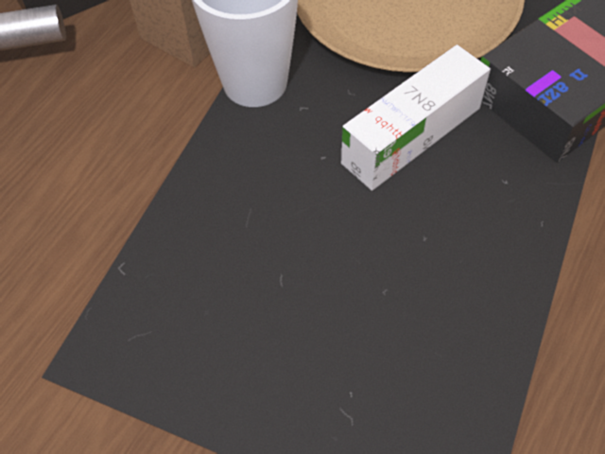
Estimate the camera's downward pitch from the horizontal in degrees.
58 deg
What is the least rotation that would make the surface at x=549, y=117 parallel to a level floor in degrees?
90 deg
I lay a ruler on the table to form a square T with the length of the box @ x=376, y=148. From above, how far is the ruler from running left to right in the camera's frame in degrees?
51 deg
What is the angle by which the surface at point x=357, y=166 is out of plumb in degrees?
0 deg
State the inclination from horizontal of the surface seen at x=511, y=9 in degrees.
30 deg
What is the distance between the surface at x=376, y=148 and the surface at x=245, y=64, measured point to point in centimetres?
8.8 cm
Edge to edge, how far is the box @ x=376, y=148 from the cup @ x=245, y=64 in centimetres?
5.6 cm
